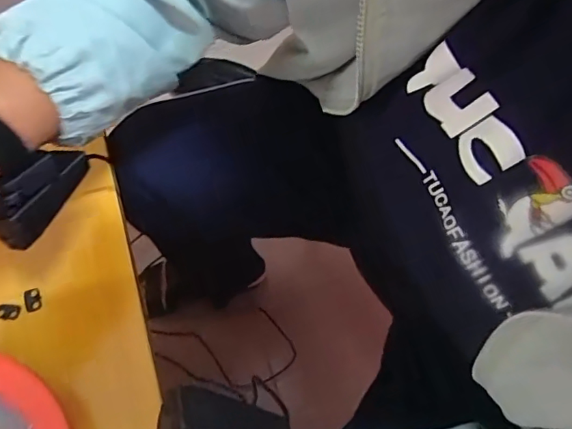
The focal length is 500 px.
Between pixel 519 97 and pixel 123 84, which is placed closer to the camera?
pixel 519 97

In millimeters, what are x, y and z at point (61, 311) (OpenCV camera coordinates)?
(-173, 75, 375)

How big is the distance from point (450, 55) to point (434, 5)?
0.025 metres

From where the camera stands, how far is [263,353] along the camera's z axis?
0.801m

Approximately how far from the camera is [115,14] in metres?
0.294

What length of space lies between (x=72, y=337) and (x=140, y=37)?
22.6 centimetres

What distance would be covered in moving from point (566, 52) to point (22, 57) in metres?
0.262

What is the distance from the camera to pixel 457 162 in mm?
248

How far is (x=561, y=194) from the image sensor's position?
0.219 m

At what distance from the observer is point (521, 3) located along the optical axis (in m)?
0.200

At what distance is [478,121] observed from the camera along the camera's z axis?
0.777 ft

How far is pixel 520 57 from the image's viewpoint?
21.3 cm

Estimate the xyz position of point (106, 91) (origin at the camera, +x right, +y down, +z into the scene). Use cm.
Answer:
(-10.8, -7.4, 29.3)

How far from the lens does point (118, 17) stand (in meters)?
0.295

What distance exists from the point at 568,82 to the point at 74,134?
0.262 meters

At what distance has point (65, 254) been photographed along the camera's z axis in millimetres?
389

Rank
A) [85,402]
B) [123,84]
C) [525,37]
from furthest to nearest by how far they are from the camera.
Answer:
[85,402]
[123,84]
[525,37]

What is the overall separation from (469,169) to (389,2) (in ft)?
0.287

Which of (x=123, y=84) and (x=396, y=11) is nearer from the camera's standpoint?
(x=396, y=11)

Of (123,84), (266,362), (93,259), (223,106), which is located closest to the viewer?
(123,84)

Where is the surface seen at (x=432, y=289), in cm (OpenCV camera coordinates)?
(11.5, 6.0, 40.2)

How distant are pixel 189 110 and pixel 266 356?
48.5 centimetres

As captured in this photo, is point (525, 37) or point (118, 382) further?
point (118, 382)
